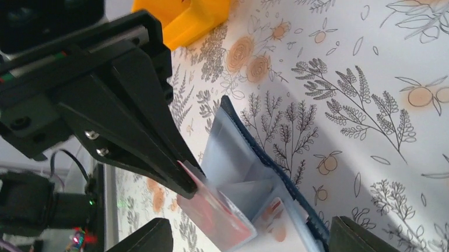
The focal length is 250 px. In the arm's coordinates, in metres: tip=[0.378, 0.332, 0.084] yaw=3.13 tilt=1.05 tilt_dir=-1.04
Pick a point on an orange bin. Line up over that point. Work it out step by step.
Orange bin: at (189, 17)
Where the gripper would land: (340, 236)
Gap right in the picture: about -0.121 m
Gap up in the picture: about 0.233 m
Picture right, in the arm's axes = (cos(yaw), sin(yaw)) = (cos(3.13), sin(3.13)) = (-1.000, 0.012)
Picture up, in the arm's axes = (-sin(yaw), cos(yaw)) = (-0.012, -1.000)
Move = gap right * picture right + gap up * picture up = -0.121 * (-1.000, 0.012) + 0.233 * (-0.012, -1.000) = (0.118, -0.234) m
Target = tip + move = (0.378, 0.332) + (0.118, -0.234) = (0.496, 0.098) m
Distance to move = sqrt(0.118^2 + (-0.234)^2) = 0.262 m
Lined up already (within 0.02 m)? 0.262 >= 0.02, so no
